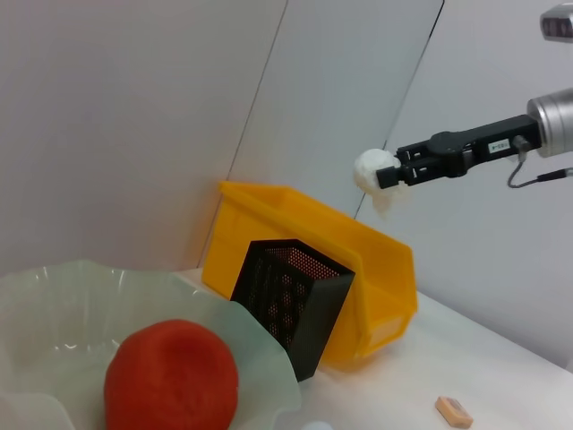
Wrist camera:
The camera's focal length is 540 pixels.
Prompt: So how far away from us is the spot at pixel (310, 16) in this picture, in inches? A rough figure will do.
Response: about 25 in

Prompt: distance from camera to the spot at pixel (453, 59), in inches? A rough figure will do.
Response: about 35 in

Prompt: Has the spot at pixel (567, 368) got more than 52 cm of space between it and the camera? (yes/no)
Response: yes

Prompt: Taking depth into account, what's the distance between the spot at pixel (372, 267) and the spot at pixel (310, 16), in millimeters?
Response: about 299 mm

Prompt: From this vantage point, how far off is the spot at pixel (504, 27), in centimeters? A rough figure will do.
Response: about 86 cm

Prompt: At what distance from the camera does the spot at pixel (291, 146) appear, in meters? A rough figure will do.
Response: about 0.72 m

